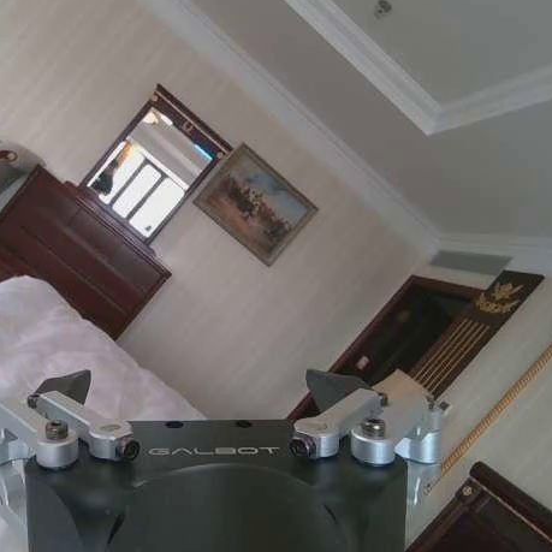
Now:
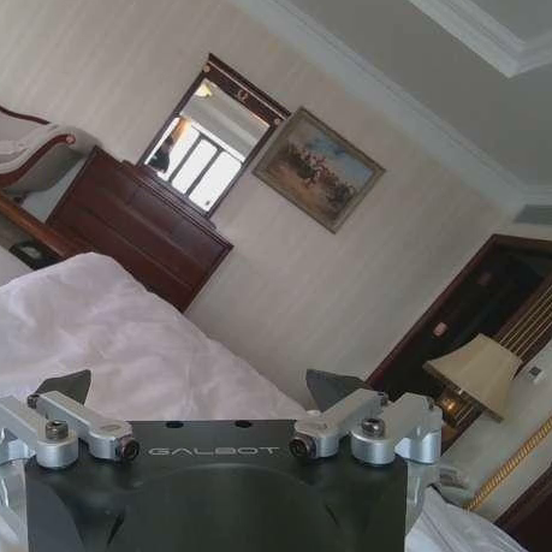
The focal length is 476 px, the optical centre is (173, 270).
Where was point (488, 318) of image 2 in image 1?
[404, 355]
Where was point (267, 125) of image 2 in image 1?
[210, 158]
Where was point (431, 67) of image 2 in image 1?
[362, 119]
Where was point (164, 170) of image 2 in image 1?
[106, 193]
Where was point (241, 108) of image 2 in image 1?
[185, 139]
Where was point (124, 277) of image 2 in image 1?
[58, 303]
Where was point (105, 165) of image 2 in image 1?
[46, 184]
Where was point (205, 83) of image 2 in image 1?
[152, 111]
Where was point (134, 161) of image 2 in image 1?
[76, 182]
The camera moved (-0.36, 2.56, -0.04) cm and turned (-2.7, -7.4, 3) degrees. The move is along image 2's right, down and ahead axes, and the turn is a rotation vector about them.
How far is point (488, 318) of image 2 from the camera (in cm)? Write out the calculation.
In image 1: (404, 355)
Lens distortion: small
With the camera's turn undone = (404, 355) rotated by (2.7, 7.4, -3) degrees = (487, 323)
Shift in y = 323 - 318 = 5 px, too small to triangulate
Estimated depth: about 342.9 cm
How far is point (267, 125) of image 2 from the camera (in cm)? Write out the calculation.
In image 1: (210, 158)
Lens distortion: small
With the camera's turn undone = (210, 158) rotated by (2.7, 7.4, -3) degrees = (267, 128)
Shift in y = 128 - 125 = 3 px, too small to triangulate
Estimated depth: about 355.5 cm
